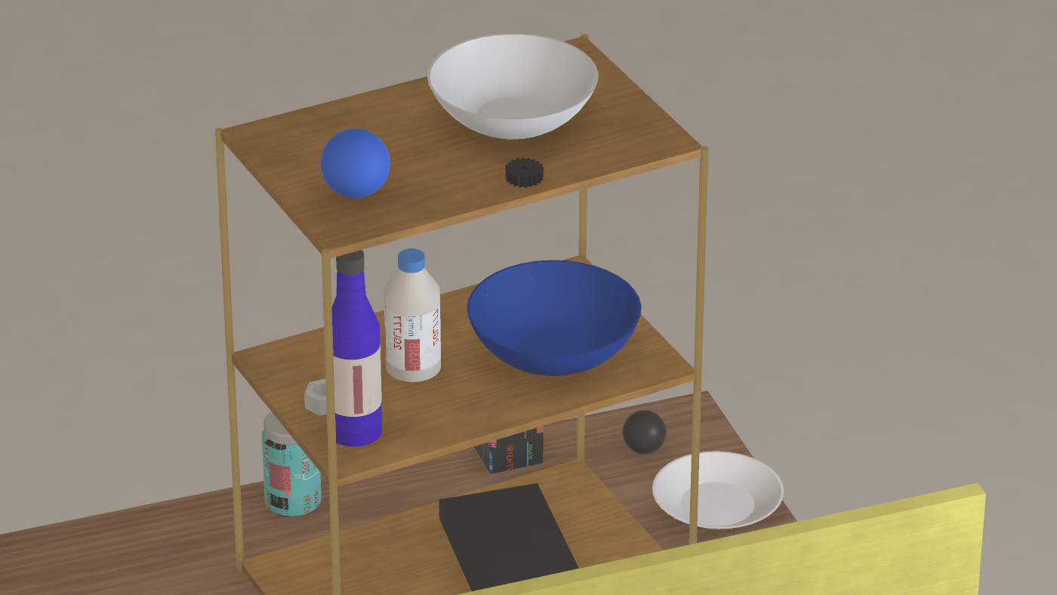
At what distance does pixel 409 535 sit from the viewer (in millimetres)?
4732

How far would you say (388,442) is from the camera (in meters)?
4.38

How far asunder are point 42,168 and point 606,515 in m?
2.63

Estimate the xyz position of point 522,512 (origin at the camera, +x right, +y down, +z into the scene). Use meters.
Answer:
(-0.007, 0.253, 4.721)

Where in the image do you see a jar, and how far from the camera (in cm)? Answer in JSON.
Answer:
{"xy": [288, 473], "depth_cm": 473.6}

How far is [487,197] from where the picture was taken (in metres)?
4.25

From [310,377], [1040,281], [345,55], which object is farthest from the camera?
[345,55]

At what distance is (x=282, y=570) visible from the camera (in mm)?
4675

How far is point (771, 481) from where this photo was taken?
4.81 meters

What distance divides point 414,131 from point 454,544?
57.9cm

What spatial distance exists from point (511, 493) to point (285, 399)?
409 millimetres

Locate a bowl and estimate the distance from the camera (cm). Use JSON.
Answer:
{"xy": [513, 84], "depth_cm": 442.8}

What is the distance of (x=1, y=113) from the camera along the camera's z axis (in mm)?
7321

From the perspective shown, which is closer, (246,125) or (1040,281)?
(246,125)

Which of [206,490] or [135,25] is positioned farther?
[135,25]

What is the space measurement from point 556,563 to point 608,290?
332mm

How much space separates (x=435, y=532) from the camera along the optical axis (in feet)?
15.54

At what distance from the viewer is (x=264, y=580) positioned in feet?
15.29

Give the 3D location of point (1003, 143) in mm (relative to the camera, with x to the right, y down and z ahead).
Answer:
(859, -278, 7234)
